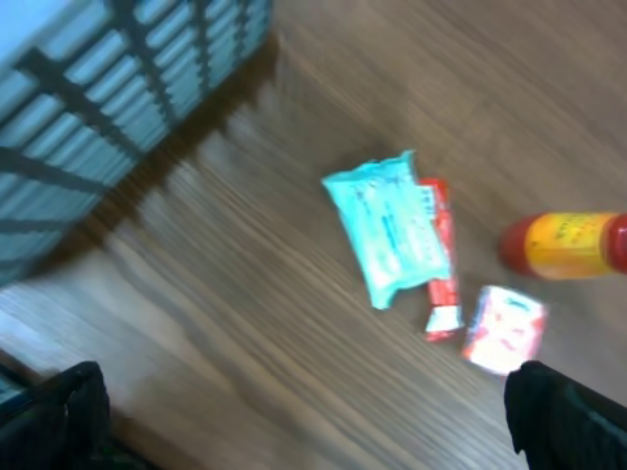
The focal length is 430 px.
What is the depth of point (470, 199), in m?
0.416
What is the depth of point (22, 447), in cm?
7.0
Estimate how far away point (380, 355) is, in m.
0.393
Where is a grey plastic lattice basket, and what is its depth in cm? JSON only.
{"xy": [46, 85], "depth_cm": 15.2}
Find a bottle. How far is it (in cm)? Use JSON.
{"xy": [561, 246], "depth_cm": 33.4}
